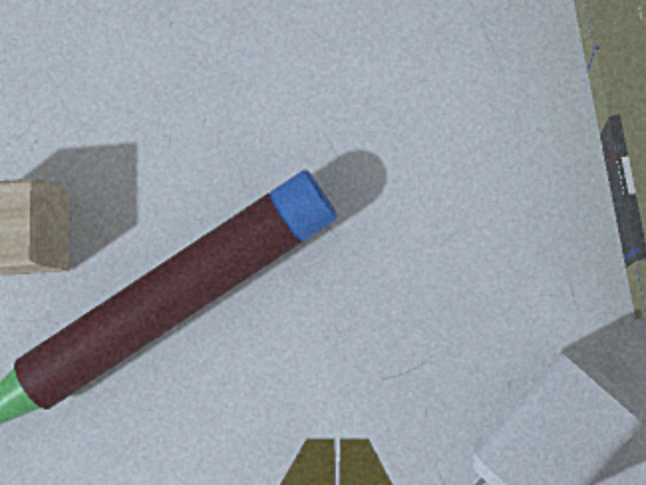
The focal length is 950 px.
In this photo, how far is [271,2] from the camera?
0.959 ft

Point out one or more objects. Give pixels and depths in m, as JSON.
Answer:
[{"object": "plug", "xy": [547, 448], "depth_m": 0.231}, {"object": "cube", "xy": [10, 227], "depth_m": 0.271}, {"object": "marker", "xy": [154, 305], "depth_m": 0.269}]

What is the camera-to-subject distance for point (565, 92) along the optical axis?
274mm

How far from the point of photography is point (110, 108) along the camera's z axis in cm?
29.7

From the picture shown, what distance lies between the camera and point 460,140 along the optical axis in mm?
277

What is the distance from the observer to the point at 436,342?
27.2cm

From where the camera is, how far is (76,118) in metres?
0.299
